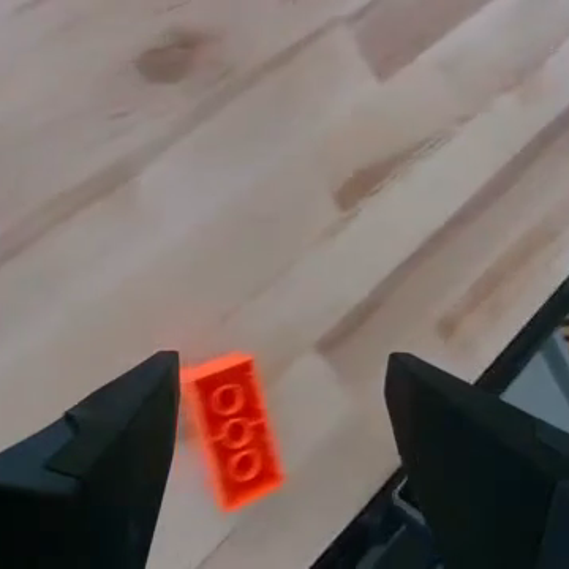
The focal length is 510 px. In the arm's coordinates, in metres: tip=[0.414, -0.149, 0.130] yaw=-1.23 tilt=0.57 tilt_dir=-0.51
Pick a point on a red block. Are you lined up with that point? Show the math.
Red block: at (233, 430)
Spot straight below the gripper: (140, 335)
Error right in the image: about 0.037 m
Error up in the image: about -0.042 m
Image right, in the arm's axes = (cos(yaw), sin(yaw)) = (cos(-1.23), sin(-1.23)) = (0.334, -0.942)
Image up, in the arm's axes = (-sin(yaw), cos(yaw)) = (0.942, 0.334)
Move = error right * image right + error up * image up = 0.037 * (0.334, -0.942) + (-0.042) * (0.942, 0.334) = (-0.027, -0.049) m
New position = tip + move = (0.414, -0.149) + (-0.027, -0.049) = (0.387, -0.198) m
Length of the move = sqrt((-0.027)^2 + (-0.049)^2) = 0.056 m
Lined up (within 0.02 m)? 0.056 >= 0.02, so no
